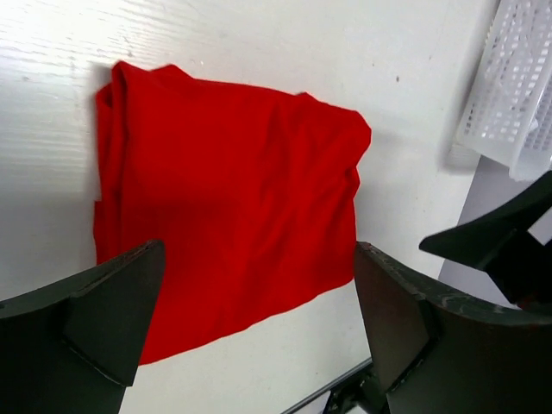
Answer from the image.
Operator: the depth at the surface at (350, 393), in centimetres? Number only.
Robot: 62.5
Operator: Please report the distance between the lens and the surface at (479, 131). I need it in centimetres. Number only.
Robot: 52.4
Operator: Which has the larger distance to the camera, the surface at (366, 354) or the surface at (161, 326)?
Robot: surface at (366, 354)
Operator: Which sits closer to the camera, the surface at (42, 323) or the surface at (379, 63), in this frame?
Robot: surface at (42, 323)
Operator: Taking 100 centimeters as the threshold, is the surface at (486, 195) beyond it from the camera? Write 1 for yes and 0 for no.
Robot: 0
